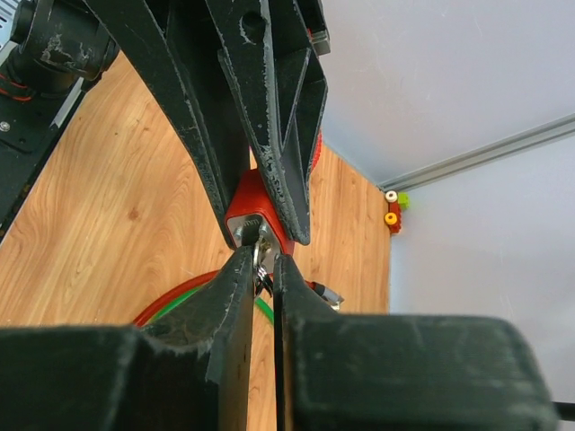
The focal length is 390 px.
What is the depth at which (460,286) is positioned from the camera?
30.95 inches

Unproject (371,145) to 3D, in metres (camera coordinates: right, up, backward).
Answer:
(0.197, 0.165, -0.907)

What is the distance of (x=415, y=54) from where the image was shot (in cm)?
69.4

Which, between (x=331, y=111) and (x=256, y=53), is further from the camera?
(x=331, y=111)

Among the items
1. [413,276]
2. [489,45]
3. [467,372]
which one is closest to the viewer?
[467,372]

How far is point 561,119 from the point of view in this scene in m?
0.768

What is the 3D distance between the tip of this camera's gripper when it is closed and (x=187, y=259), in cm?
40.8

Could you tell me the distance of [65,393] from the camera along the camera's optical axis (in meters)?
0.030

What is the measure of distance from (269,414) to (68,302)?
428mm

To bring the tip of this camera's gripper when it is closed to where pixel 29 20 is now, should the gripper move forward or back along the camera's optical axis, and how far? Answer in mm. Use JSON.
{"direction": "forward", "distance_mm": 191}

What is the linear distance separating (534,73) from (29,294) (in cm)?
84.1

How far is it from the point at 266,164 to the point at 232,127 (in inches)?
1.09

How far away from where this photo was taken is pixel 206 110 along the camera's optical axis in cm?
13.8

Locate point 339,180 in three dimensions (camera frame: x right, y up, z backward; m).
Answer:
(0.113, 0.078, -0.849)

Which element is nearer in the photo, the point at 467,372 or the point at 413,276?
the point at 467,372

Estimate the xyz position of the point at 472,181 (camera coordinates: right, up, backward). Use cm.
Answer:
(41.6, 7.6, -87.4)

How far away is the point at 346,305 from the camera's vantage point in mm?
752

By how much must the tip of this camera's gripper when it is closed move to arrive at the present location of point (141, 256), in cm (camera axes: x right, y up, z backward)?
(-17.7, -3.5, -33.8)

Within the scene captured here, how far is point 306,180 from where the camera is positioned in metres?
0.162

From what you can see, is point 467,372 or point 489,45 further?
point 489,45

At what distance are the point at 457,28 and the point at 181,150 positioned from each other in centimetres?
49.8

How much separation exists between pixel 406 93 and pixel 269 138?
28.24 inches

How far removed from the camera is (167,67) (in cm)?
12.8

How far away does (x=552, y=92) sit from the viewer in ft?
2.361

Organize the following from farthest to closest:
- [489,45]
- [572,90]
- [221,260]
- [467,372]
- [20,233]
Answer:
[572,90], [489,45], [221,260], [20,233], [467,372]

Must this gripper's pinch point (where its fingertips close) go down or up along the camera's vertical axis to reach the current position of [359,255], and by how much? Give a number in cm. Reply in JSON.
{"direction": "down", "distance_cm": 6.8}

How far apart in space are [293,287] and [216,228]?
0.490 meters
